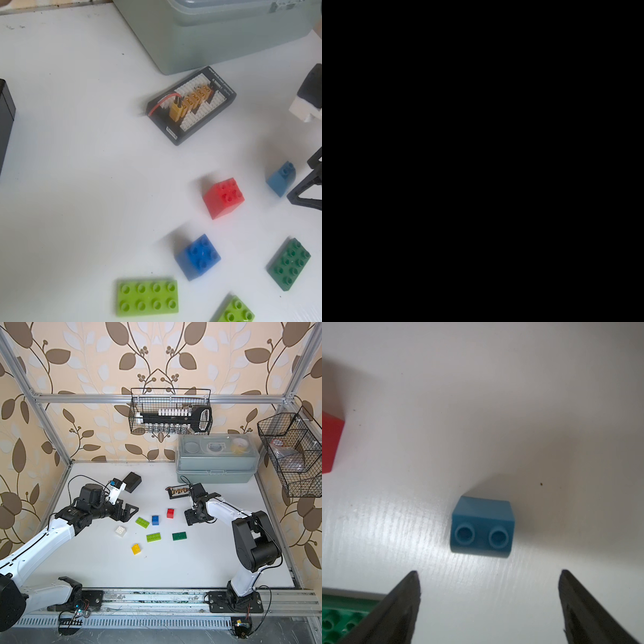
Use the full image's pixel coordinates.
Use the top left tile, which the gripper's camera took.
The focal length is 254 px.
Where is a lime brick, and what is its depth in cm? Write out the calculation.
Position in the image: (147, 296)
Endpoints: (115, 298), (178, 296)
Apparent size = sqrt((178 - 115)^2 + (298 - 296)^2) = 63 px
Physical size ≈ 6.4 cm
Distance from the camera = focal length * physical size / apparent size = 254 * 6.4 / 63 = 25.8 cm
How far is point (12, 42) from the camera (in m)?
0.340
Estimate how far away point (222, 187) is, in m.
0.306
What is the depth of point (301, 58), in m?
0.540
